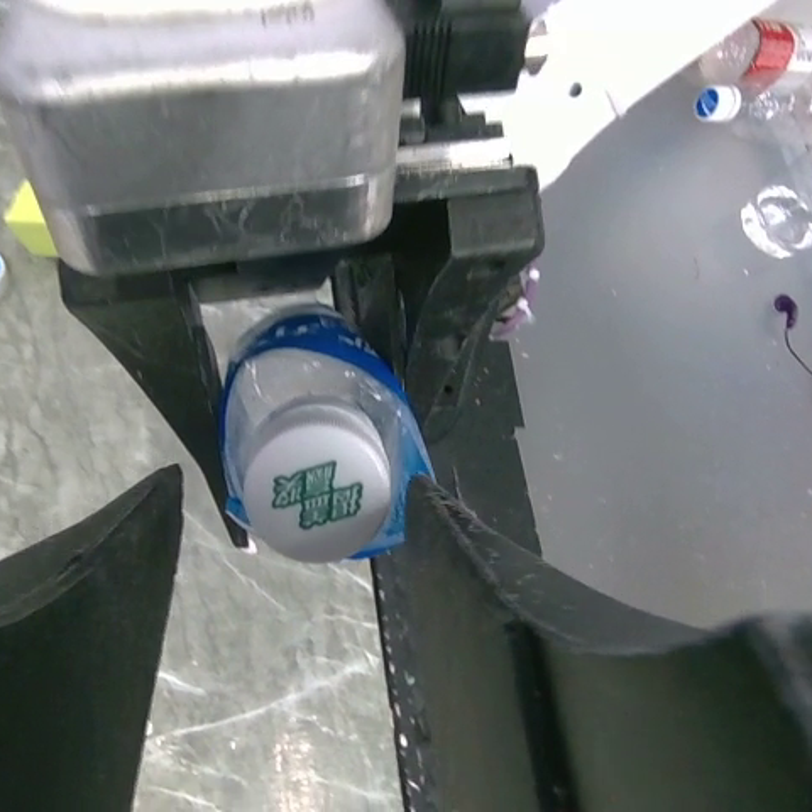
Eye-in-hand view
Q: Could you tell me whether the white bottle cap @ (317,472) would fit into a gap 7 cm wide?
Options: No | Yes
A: Yes
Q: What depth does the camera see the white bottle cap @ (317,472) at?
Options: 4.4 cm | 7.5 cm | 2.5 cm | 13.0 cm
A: 13.0 cm
